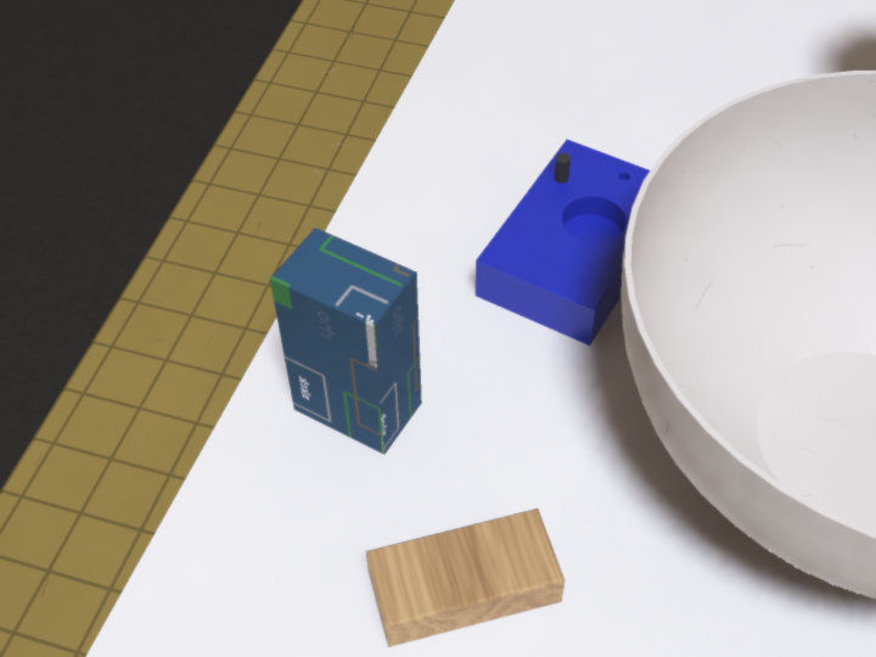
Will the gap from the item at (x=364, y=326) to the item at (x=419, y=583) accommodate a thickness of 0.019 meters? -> Yep
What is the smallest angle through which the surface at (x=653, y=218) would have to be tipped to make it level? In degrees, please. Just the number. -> 81
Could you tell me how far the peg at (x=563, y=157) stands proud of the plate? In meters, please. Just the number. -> 0.010
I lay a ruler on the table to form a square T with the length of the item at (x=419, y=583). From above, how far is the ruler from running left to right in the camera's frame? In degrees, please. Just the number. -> 75
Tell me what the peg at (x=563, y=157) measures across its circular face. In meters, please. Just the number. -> 0.005
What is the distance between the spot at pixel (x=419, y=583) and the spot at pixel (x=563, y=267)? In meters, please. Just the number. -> 0.126
